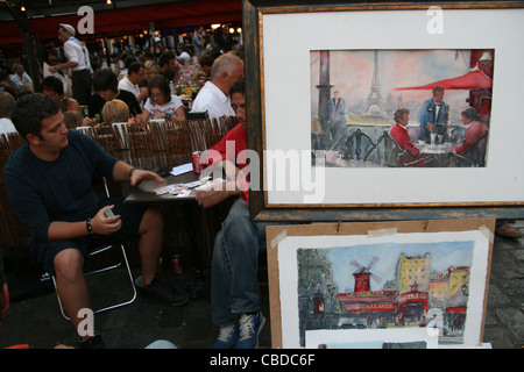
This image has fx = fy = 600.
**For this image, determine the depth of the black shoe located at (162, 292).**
3.33 metres

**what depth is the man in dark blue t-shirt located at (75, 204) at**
3.07 metres

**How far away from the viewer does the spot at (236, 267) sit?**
2.55 metres

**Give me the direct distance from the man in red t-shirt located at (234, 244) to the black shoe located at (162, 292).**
0.96 metres

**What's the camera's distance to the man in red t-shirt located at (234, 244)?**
2.54 metres

